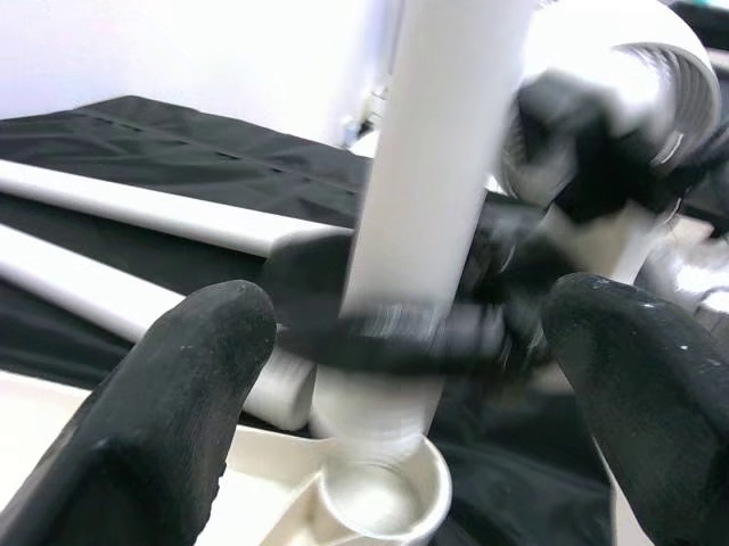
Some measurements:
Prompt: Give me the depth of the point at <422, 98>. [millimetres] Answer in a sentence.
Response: Seen from the camera, the point at <422, 98> lies at a depth of 122 millimetres.

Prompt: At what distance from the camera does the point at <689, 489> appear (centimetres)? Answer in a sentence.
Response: The camera is separated from the point at <689, 489> by 6 centimetres.

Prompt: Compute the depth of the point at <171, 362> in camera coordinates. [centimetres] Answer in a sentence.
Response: Relative to the camera, the point at <171, 362> sits at a depth of 6 centimetres.

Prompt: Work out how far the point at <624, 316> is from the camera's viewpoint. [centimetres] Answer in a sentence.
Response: From the lens, the point at <624, 316> is about 8 centimetres away.

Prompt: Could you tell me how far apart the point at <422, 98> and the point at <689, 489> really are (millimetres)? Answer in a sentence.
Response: The point at <422, 98> and the point at <689, 489> are 101 millimetres apart.

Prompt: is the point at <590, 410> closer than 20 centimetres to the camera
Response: yes

